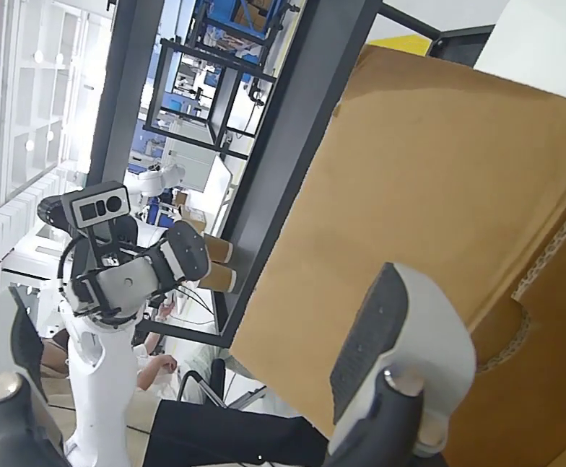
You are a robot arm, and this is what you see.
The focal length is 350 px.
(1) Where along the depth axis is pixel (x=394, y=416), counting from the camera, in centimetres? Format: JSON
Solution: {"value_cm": 7.2}
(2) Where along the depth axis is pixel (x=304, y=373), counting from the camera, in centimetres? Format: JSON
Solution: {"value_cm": 19.8}
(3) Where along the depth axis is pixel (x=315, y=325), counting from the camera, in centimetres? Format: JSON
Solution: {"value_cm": 19.2}
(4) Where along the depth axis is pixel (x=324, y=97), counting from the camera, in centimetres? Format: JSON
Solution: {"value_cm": 55.5}
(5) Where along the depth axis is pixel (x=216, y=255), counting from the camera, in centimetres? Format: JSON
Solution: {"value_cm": 80.9}
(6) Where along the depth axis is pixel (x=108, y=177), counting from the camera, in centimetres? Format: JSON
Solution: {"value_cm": 59.5}
